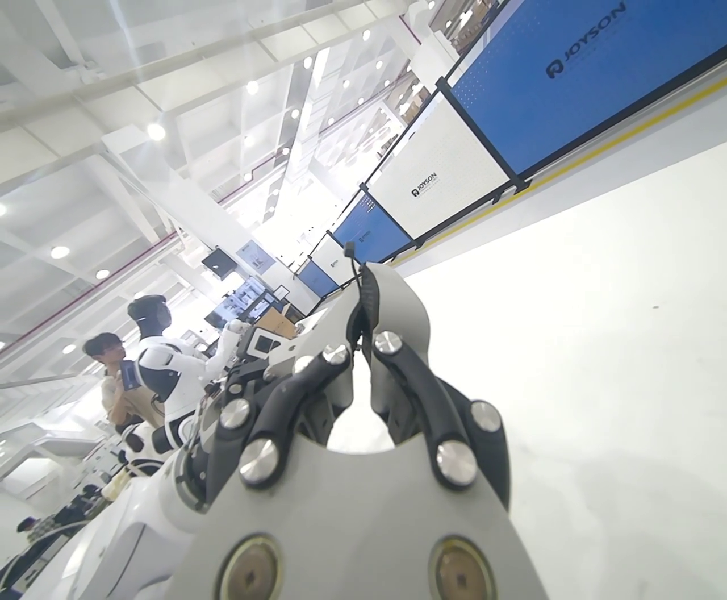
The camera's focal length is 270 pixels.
The photo places the spot at pixel (374,30) at a depth of 18.7 ft.
The vector from the spot at pixel (77,362) to the spot at pixel (389,536) has a length of 24.6 ft.
The distance between the camera and the spot at pixel (600,422) comes out to 0.6 ft.
